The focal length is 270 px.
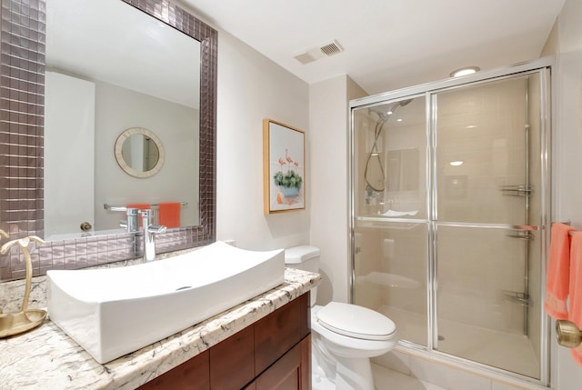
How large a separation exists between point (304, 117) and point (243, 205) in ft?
3.38

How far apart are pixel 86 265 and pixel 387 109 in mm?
2227

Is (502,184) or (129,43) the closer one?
(129,43)

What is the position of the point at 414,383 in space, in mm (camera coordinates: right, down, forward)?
(851, 1300, 1832)

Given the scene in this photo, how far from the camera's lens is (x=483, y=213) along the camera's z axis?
1990 mm

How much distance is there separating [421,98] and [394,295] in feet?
5.61

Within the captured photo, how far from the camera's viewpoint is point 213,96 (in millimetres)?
1477

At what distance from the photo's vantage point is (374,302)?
238 cm

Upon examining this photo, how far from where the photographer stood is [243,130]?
169 cm

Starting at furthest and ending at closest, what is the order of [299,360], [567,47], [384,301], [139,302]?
[384,301], [567,47], [299,360], [139,302]

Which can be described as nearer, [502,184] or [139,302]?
[139,302]

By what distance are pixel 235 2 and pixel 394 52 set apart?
113 cm

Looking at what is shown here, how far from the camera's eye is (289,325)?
1.02 m

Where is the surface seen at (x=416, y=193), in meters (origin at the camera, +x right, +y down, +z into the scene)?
(1.02, -0.01, 2.16)

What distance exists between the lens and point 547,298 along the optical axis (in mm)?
1130

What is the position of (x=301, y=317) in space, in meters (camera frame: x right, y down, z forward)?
(0.04, 0.50, 1.09)

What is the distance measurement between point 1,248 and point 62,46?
728 millimetres

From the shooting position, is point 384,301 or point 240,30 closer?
point 240,30

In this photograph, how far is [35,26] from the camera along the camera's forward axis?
35.7 inches

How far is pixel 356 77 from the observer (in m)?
2.26

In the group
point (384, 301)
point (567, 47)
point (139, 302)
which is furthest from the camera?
point (384, 301)

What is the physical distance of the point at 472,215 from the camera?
2020 mm

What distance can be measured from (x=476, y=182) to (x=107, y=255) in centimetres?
241
